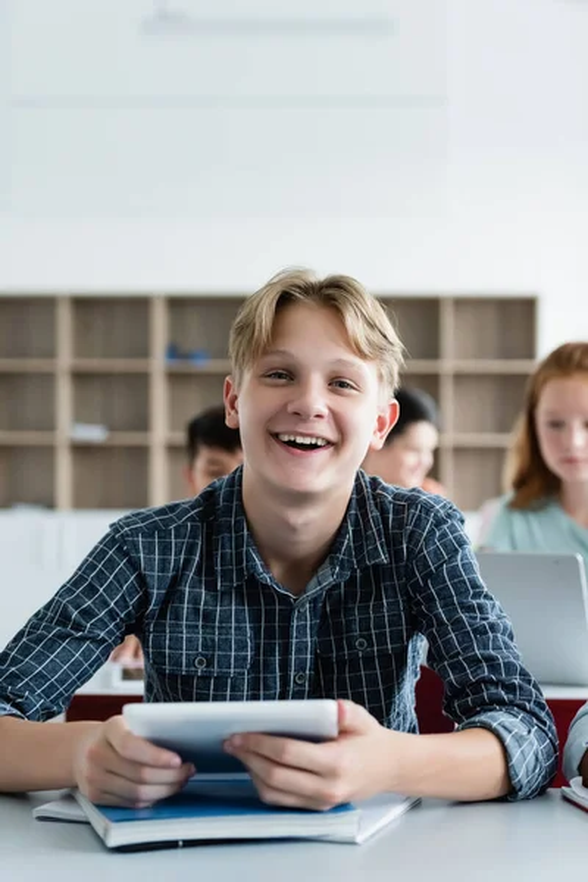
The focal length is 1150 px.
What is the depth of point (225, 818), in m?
1.009
